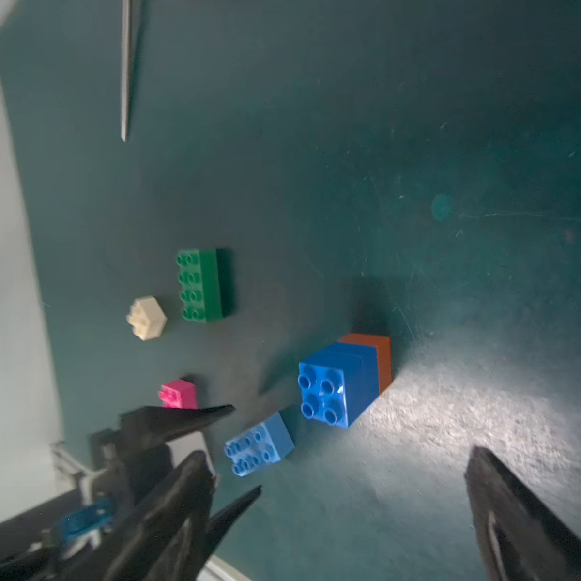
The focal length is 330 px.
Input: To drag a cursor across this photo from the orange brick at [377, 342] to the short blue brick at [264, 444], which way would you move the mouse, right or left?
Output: left
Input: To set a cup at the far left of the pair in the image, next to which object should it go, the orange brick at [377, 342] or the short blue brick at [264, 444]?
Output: the short blue brick
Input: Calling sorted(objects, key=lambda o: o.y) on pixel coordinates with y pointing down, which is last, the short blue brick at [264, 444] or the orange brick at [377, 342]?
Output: the short blue brick
